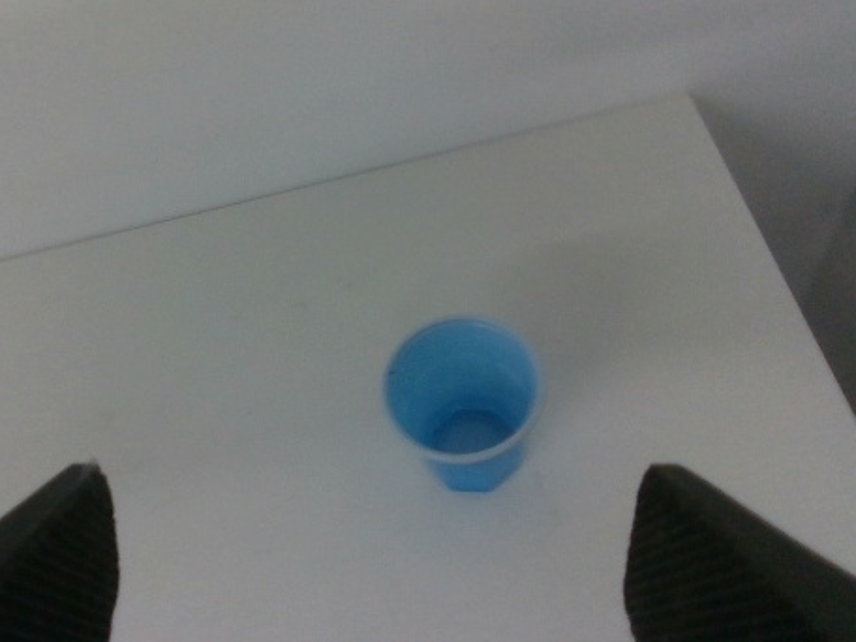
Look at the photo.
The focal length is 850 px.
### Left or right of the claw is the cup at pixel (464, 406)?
right

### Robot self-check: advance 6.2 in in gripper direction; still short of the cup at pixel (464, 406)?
yes

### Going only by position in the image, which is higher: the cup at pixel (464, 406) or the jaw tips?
the cup at pixel (464, 406)

